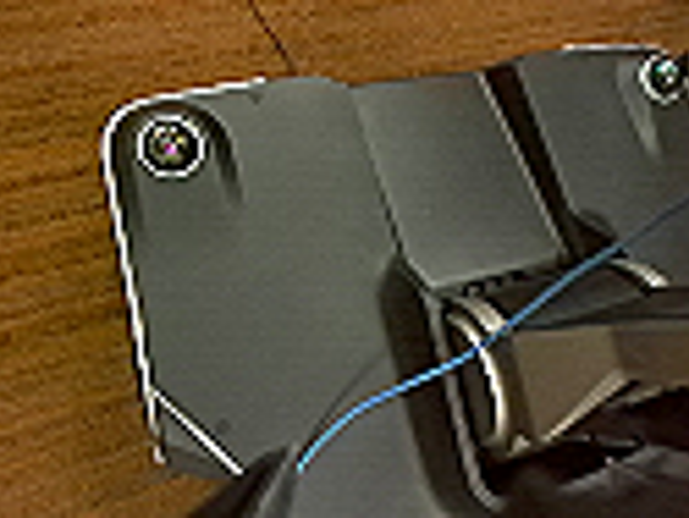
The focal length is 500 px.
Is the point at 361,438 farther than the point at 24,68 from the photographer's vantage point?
No

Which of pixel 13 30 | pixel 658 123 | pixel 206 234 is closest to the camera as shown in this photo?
pixel 206 234

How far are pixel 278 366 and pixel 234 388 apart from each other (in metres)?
0.04

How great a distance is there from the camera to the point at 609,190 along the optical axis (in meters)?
0.52

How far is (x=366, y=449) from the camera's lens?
395 mm

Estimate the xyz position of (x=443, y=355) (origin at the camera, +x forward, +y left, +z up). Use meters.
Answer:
(0.377, -0.076, -0.073)

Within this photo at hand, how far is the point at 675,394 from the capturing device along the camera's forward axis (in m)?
0.30

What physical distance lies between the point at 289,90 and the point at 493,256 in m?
0.25

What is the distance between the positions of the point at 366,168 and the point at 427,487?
0.28 m

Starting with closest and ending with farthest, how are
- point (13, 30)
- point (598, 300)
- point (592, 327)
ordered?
point (592, 327)
point (598, 300)
point (13, 30)

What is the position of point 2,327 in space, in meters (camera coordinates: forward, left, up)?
(0.659, 0.434, -0.088)

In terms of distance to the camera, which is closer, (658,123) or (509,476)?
(509,476)

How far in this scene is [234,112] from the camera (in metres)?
0.45

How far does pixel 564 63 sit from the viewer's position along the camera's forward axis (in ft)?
1.79

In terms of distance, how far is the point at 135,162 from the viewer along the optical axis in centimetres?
42.0

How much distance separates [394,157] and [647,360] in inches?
12.40

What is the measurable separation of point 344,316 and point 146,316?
15.6cm

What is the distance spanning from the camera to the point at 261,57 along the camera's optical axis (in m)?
0.67

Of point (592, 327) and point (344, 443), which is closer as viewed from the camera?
point (592, 327)

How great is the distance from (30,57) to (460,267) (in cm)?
57.4

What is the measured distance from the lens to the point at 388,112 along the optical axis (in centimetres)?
52.7

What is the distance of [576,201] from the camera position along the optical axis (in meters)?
0.50

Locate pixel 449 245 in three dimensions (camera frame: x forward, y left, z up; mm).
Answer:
(485, -103, 14)
